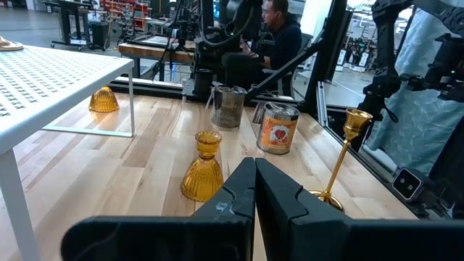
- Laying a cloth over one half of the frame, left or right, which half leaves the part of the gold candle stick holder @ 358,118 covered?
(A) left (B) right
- (B)
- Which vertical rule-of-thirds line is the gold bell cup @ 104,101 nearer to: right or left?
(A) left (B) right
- (A)
